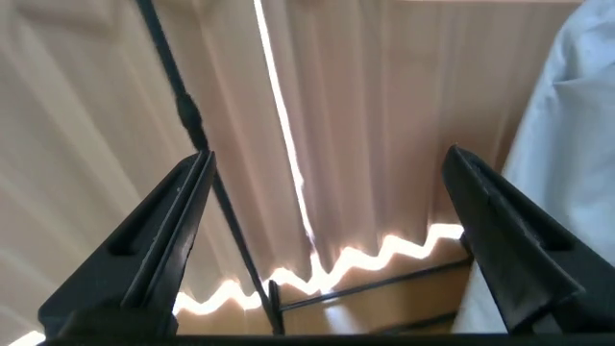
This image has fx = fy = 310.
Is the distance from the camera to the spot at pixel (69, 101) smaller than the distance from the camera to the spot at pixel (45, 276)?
yes

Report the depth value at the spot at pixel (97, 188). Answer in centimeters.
77.5 cm

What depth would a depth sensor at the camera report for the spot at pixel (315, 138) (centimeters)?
75.6 cm

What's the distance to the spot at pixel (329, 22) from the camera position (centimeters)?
62.9 cm

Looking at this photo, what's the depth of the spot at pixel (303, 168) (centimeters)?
79.9 cm

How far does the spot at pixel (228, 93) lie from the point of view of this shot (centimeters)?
70.3 cm

